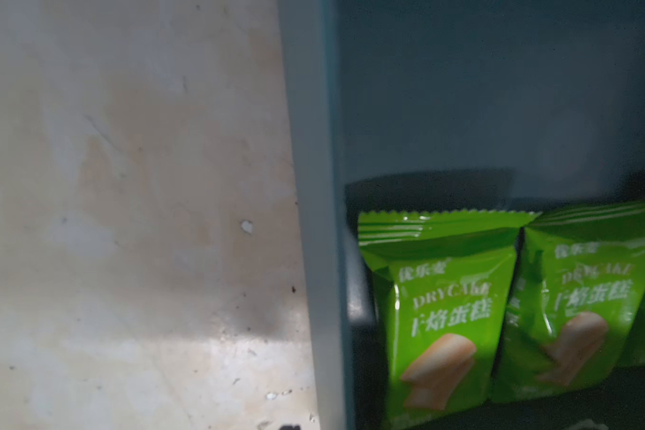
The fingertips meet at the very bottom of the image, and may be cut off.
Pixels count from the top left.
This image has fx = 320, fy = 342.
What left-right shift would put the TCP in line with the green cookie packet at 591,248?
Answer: 82 mm right.
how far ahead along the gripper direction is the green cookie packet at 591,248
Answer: 21 mm.
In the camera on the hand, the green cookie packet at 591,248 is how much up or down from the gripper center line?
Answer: 45 mm up.
